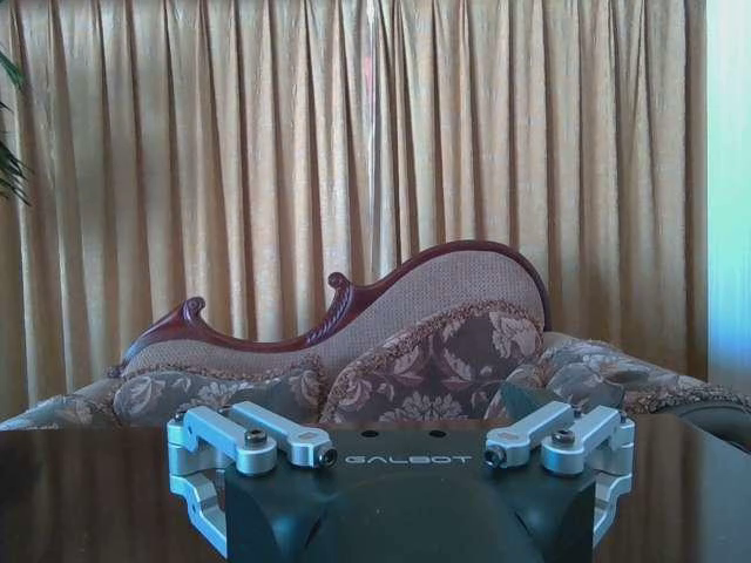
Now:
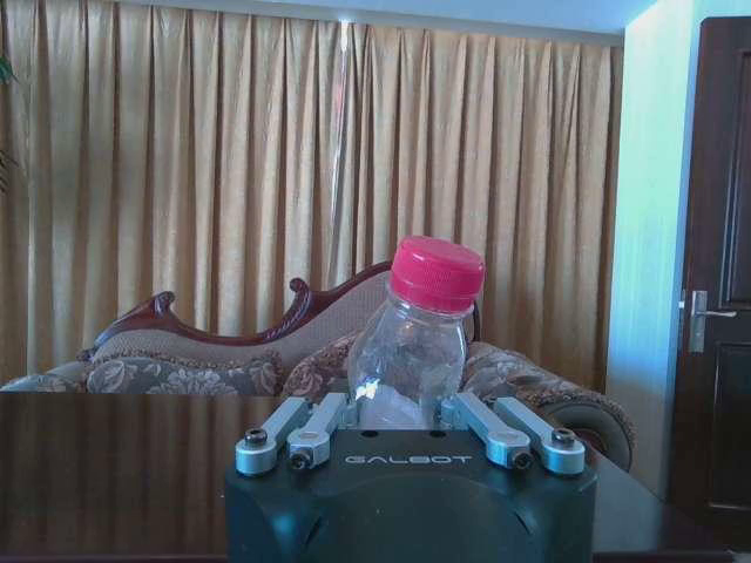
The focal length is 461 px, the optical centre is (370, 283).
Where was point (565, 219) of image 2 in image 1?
[638, 185]
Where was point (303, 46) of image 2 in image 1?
[325, 19]
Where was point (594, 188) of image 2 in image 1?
[672, 144]
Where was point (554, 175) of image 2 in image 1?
[622, 134]
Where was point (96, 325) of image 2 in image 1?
[131, 339]
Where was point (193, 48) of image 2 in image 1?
[209, 36]
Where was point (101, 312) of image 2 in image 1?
[136, 325]
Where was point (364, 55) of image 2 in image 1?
[393, 22]
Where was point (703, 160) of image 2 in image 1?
out of view
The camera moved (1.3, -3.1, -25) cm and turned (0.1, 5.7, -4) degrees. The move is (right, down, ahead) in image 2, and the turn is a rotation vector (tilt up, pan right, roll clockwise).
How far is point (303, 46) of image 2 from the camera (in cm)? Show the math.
In image 1: (325, 19)
Lens distortion: small
Without the rotation = (325, 19) rotated by (-0.1, -5.7, 4) degrees = (297, 13)
Shift in y = 13 - 46 = -33 px
Pixels from centre = 13 - 283 = -270 px
Depth = (focal length * move down - pixels from centre * move ahead) / shift = (461 * (-3.1) - (-270) * (-25)) / (-33) = (-1429.1 - 6750) / (-33) = -8179.1 / (-33) = 247.9 cm
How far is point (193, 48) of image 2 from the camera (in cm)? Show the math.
In image 1: (209, 36)
Lens distortion: small
Without the rotation = (209, 36) rotated by (-0.1, -5.7, 4) degrees = (174, 15)
Shift in y = 15 - 48 = -33 px
Pixels from centre = 15 - 283 = -268 px
Depth = (focal length * move down - pixels from centre * move ahead) / shift = (461 * (-3.1) - (-268) * (-25)) / (-33) = (-1429.1 - 6700) / (-33) = -8129.1 / (-33) = 246.3 cm
